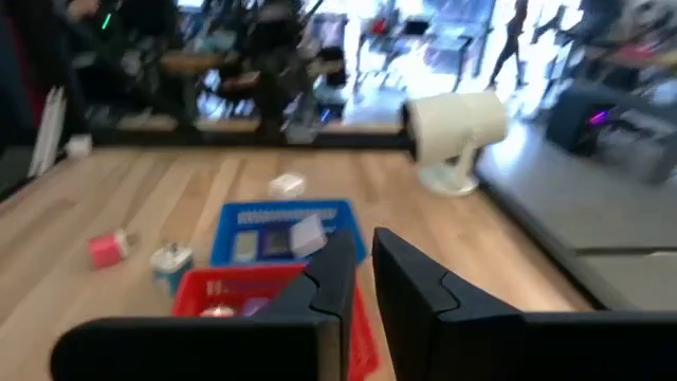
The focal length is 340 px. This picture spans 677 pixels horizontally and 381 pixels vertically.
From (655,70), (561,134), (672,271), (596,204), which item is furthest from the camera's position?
(561,134)

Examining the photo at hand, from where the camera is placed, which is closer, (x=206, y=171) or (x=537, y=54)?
(x=206, y=171)

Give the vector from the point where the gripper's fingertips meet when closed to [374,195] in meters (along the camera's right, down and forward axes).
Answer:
(0.052, -0.006, 0.449)

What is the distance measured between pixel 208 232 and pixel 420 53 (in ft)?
12.28

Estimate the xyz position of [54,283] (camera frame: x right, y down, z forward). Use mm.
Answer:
(-296, 101, 357)

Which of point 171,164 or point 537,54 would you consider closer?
point 171,164

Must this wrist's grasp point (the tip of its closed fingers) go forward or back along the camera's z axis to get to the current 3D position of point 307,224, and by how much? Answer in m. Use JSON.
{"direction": "forward", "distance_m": 0.302}

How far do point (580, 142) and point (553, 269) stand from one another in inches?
120.57

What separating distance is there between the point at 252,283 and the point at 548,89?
3970 mm

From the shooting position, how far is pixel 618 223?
80.10 inches

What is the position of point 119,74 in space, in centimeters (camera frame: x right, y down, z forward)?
(-37.9, -19.7, 59.5)

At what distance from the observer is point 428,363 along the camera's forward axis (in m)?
0.06

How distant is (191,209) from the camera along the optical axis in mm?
494

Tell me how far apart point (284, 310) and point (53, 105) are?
0.73 metres

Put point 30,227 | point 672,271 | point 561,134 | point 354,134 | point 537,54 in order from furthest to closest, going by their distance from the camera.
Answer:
1. point 537,54
2. point 561,134
3. point 672,271
4. point 354,134
5. point 30,227

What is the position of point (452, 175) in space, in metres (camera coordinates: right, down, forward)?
(0.196, -0.021, 0.583)

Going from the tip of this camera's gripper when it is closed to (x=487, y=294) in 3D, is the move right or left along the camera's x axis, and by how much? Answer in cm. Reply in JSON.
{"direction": "right", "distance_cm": 1.8}

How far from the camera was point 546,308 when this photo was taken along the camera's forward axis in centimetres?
37.1

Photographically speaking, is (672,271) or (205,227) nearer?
(205,227)

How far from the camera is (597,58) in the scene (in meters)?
2.97

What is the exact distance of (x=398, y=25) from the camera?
3.54 m

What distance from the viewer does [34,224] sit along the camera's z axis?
437mm

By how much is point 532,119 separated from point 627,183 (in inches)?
50.77

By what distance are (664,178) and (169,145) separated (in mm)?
3361

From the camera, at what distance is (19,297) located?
337mm

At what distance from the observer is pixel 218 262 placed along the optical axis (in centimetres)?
33.2

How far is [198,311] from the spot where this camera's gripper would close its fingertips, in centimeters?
25.0
